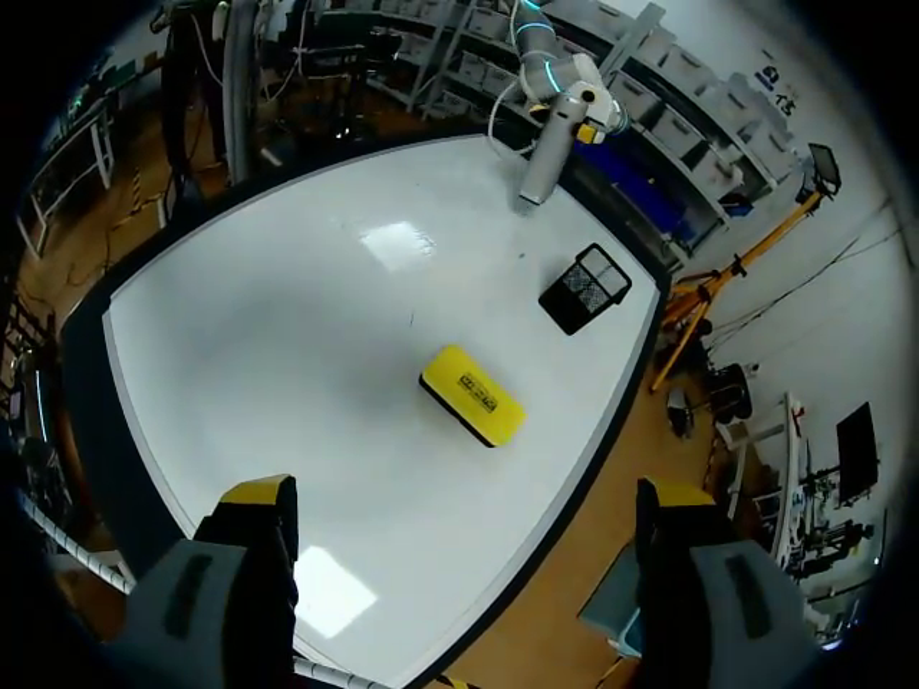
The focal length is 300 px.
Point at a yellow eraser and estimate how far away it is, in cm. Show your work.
Pixel: (454, 379)
Edge pixels: (434, 360), (513, 435)
Span in pixels = sqrt((513 - 434)^2 + (435 - 360)^2) = 109 px
Actual span: about 10.9 cm
Depth = focal length * actual span / span in pixels = 300 * 10.9 / 109 = 30.0 cm
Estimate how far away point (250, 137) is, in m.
0.805
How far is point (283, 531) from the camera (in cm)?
6.1
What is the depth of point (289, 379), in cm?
25.8
